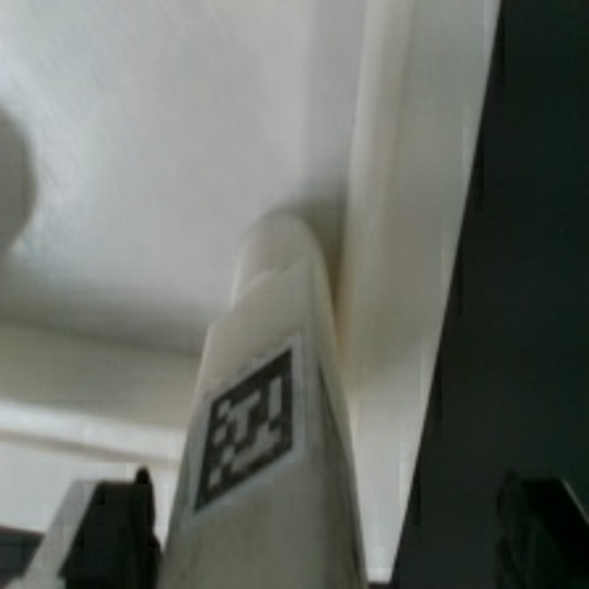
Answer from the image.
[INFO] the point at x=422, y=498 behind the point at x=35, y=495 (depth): 3.9 cm
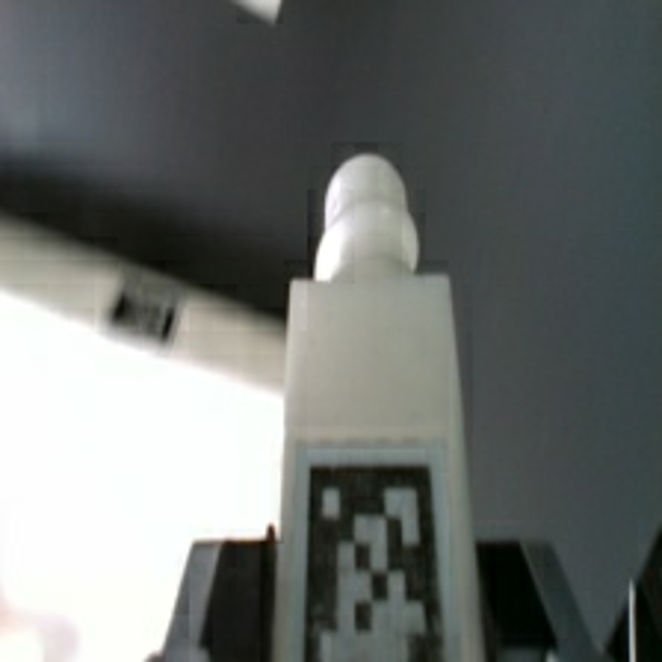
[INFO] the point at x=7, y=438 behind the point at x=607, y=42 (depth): 3.6 cm
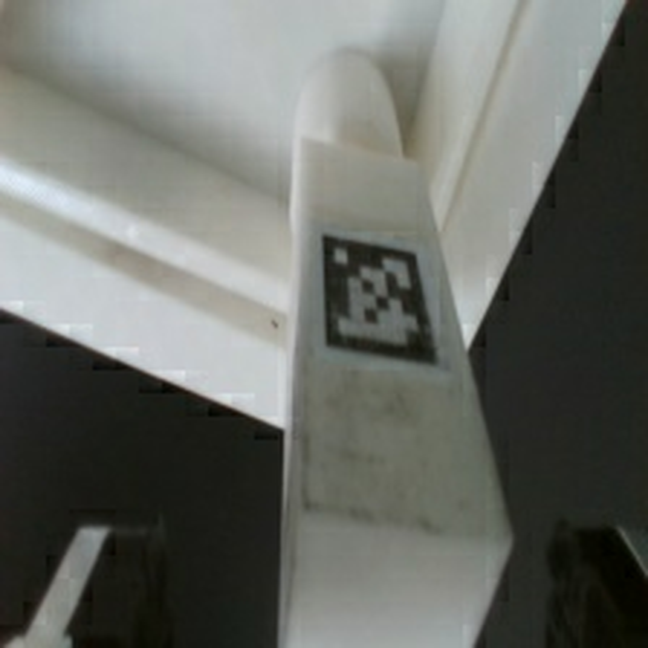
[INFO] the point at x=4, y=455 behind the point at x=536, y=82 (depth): 8.8 cm
